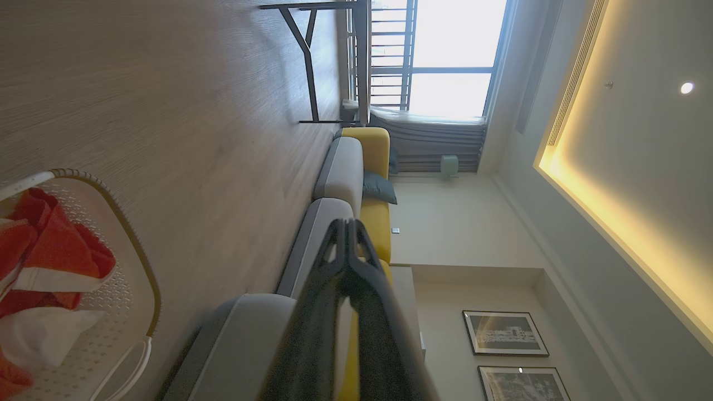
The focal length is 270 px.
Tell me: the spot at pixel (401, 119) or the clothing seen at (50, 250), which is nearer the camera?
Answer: The clothing seen at (50, 250)
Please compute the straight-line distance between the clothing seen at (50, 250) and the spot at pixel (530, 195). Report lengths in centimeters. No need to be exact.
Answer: Approx. 385 cm
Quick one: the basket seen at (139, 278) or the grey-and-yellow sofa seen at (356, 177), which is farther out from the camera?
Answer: The grey-and-yellow sofa
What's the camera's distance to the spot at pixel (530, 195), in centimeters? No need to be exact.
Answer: Approx. 325 cm
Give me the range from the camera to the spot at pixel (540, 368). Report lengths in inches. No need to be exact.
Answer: Approx. 84 in
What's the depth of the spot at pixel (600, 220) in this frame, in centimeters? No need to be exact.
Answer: Approx. 221 cm
